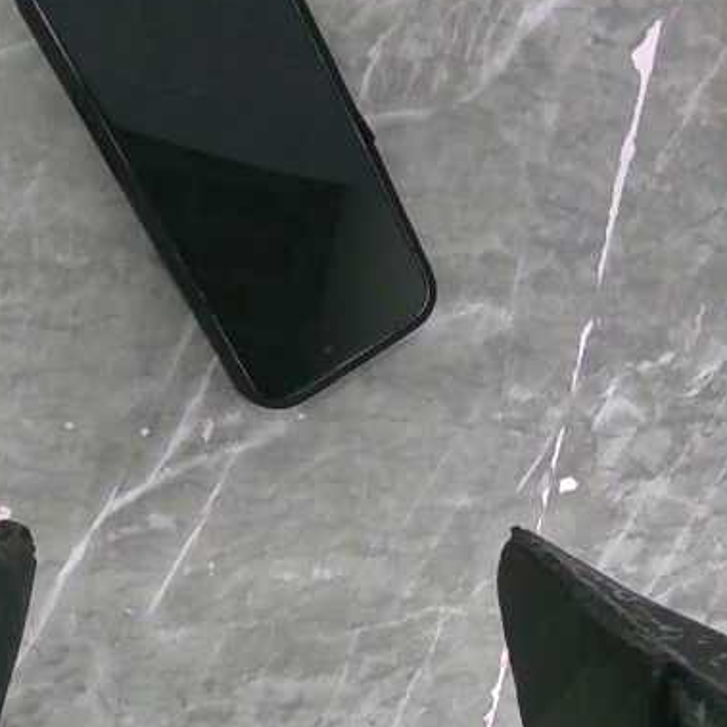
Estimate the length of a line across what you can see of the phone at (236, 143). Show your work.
Actual size ≈ 7.6 cm
Opposite edges: (130, 204), (342, 83)
Size in the image = √((342 - 130)² + (204 - 83)²) = 244 px
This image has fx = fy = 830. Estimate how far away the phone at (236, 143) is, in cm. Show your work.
Distance from the camera = focal length · actual size / size in the image = 830 · 7.6 / 244 = 25.9 cm
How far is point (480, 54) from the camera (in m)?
0.282
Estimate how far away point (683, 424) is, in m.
0.336
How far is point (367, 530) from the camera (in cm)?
29.1
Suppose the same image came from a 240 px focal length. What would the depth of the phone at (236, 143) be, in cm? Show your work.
Distance from the camera = focal length · actual size / size in the image = 240 · 7.6 / 244 = 7.5 cm
